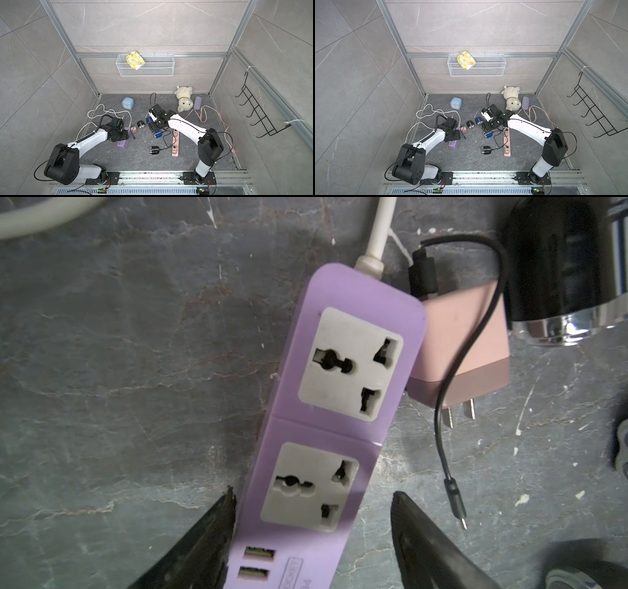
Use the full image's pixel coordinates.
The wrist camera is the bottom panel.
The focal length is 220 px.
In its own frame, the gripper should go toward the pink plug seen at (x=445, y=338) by 5.6 cm right and 6.3 cm up.
